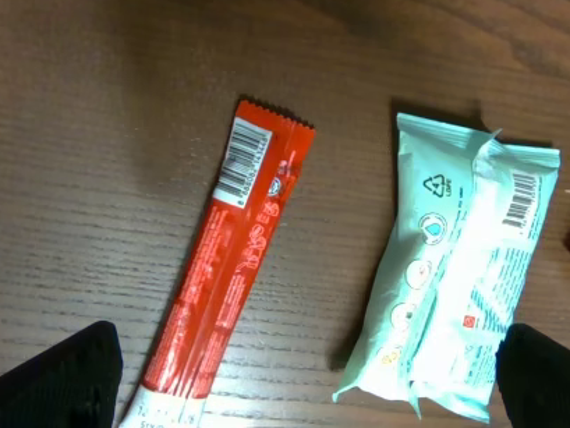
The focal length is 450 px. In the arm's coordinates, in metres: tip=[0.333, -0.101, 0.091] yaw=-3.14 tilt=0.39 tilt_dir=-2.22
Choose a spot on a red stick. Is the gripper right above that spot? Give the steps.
Red stick: at (227, 272)
Going straight down, the gripper lands at: (247, 238)
Error right in the image ≈ -0.008 m
Error up in the image ≈ -0.014 m
Image right, in the arm's axes = (cos(yaw), sin(yaw)) = (cos(-3.14), sin(-3.14)) = (-1.000, -0.002)
Image up, in the arm's axes = (-sin(yaw), cos(yaw)) = (0.002, -1.000)
Move = error right · image right + error up · image up = -0.008 · (-1.000, -0.002) + (-0.014) · (0.002, -1.000) = (0.008, 0.014) m
Target = tip + move = (0.333, -0.101) + (0.008, 0.014) = (0.341, -0.087) m
Distance to move = √(0.008² + 0.014²) = 0.016 m
Lined up (within 0.02 m)? 0.016 < 0.02, so yes
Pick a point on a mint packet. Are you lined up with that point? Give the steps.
Mint packet: at (456, 279)
Going straight down, the gripper lands at: (247, 238)
Error right in the image ≈ 0.087 m
Error up in the image ≈ -0.018 m
Image right, in the arm's axes = (cos(yaw), sin(yaw)) = (cos(-3.14), sin(-3.14)) = (-1.000, -0.002)
Image up, in the arm's axes = (-sin(yaw), cos(yaw)) = (0.002, -1.000)
Move = error right · image right + error up · image up = 0.087 · (-1.000, -0.002) + (-0.018) · (0.002, -1.000) = (-0.087, 0.018) m
Target = tip + move = (0.333, -0.101) + (-0.087, 0.018) = (0.246, -0.083) m
Distance to move = √((-0.087)² + 0.018²) = 0.089 m
Lined up (within 0.02 m)? 0.089 ≥ 0.02, so no
